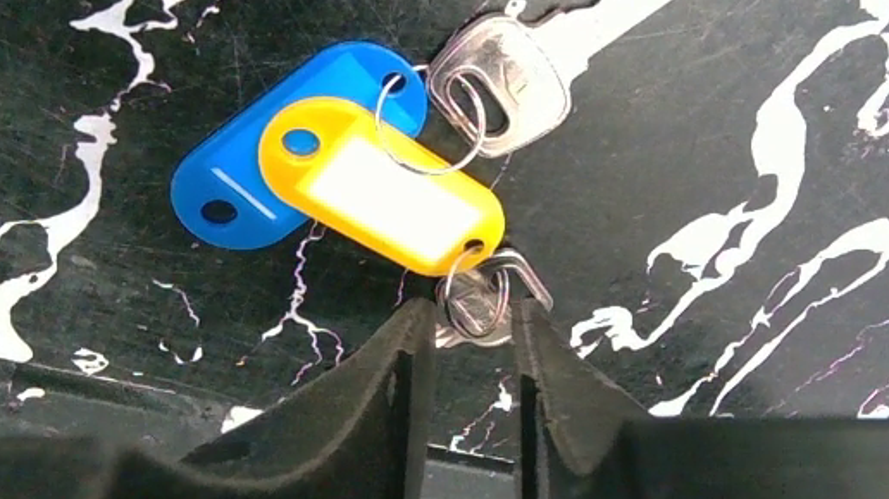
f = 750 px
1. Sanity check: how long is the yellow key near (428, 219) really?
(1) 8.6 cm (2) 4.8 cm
(2)
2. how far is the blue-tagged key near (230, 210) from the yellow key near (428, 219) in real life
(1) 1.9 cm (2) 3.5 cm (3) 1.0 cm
(2)
